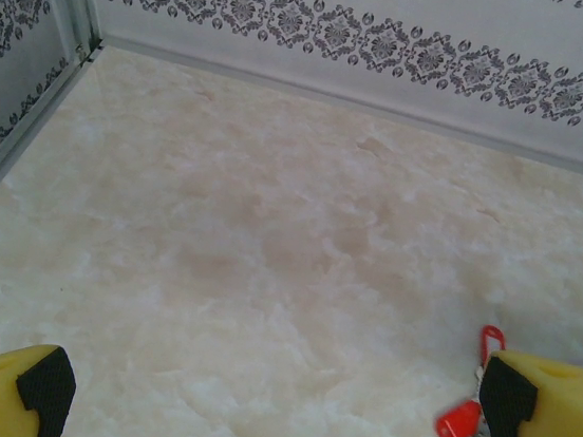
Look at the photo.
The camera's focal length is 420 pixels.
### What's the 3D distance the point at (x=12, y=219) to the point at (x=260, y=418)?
roughly 0.285 m

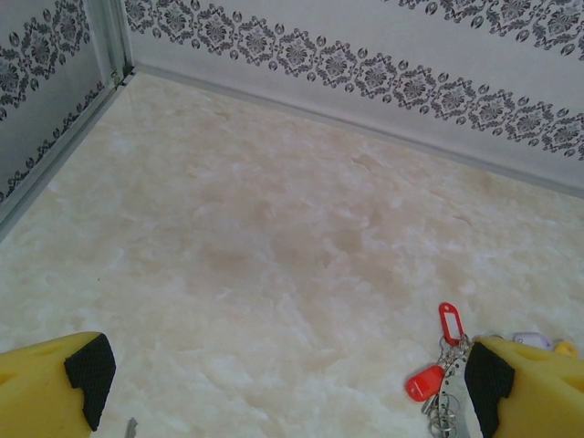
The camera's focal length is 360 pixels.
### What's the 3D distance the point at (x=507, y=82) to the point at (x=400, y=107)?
roughly 0.144 m

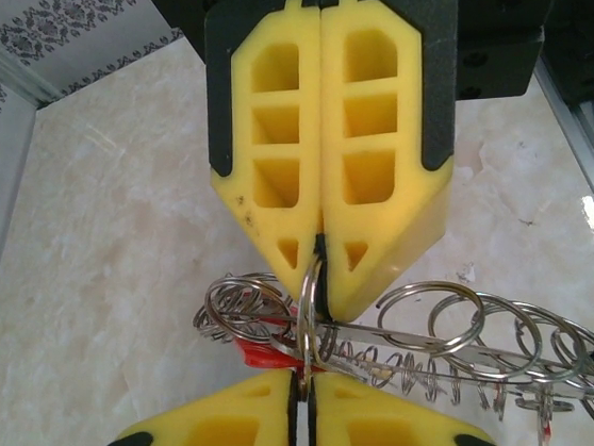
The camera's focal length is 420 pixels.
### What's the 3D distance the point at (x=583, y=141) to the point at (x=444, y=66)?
roughly 0.324 m

